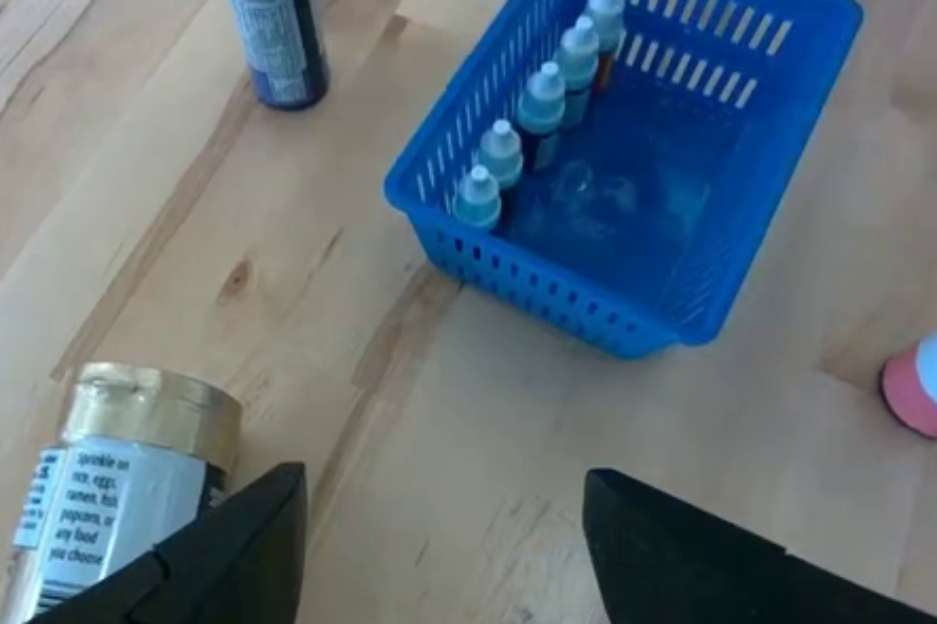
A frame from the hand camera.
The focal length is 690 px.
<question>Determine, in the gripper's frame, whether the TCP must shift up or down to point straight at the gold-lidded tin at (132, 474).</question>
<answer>down</answer>
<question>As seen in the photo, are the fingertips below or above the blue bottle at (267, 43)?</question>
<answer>below</answer>
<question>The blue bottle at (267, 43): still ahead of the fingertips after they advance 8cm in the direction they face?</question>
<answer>yes</answer>
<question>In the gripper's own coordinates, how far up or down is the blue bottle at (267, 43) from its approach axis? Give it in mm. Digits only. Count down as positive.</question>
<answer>-87</answer>
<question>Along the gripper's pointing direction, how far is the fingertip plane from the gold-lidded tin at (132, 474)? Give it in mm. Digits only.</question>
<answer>75</answer>
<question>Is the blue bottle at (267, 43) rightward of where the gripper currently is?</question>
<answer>no</answer>
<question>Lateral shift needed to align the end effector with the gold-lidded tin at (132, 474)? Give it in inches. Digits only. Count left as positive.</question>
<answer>+3.2</answer>
